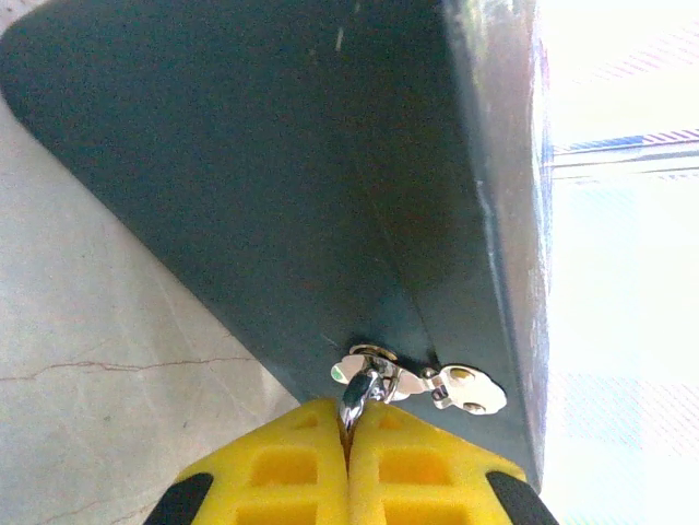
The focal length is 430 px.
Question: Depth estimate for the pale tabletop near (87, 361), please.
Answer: approximately 82 millimetres

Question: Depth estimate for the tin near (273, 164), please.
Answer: approximately 58 millimetres

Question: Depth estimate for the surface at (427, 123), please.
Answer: approximately 46 millimetres

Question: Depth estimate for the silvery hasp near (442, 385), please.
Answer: approximately 94 millimetres

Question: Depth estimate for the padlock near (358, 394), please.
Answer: approximately 86 millimetres

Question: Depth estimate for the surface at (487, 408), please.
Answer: approximately 97 millimetres

